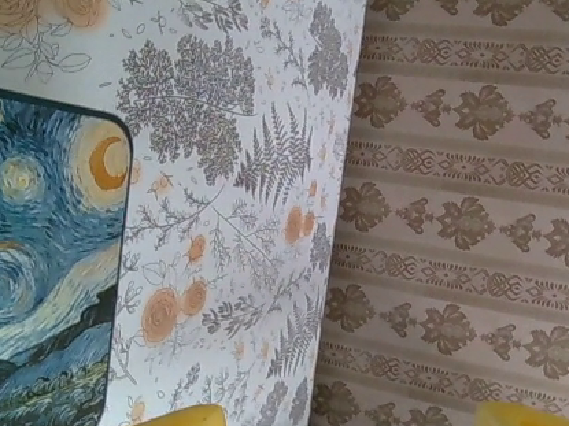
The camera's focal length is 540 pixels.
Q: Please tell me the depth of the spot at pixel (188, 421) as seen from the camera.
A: 8.4 centimeters.
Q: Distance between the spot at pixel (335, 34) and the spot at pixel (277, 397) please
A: 40.5 centimeters.
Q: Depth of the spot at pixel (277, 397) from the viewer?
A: 59.4 centimeters.
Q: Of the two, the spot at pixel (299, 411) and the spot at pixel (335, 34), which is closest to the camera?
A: The spot at pixel (335, 34).
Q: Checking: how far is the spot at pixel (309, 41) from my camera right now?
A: 52.4 centimeters.
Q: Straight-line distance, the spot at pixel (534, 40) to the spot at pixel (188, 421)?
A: 67.2 centimeters.
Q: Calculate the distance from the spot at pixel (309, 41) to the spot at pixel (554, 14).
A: 32.0 centimeters.
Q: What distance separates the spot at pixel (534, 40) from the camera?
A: 62.4 centimeters.
